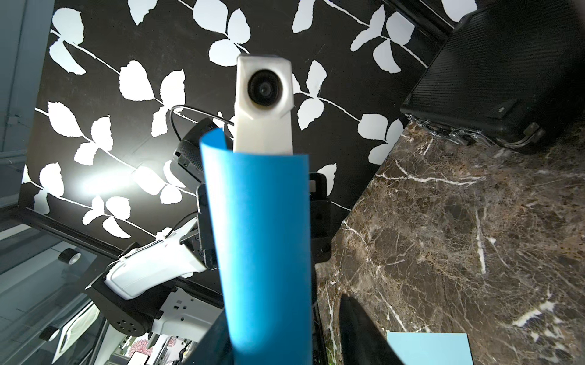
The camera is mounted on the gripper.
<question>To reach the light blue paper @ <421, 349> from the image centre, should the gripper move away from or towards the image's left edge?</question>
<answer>away from</answer>
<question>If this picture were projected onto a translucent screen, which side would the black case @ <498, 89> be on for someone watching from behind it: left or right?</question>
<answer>left</answer>
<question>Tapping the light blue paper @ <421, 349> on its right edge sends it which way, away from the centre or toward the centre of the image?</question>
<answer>toward the centre</answer>
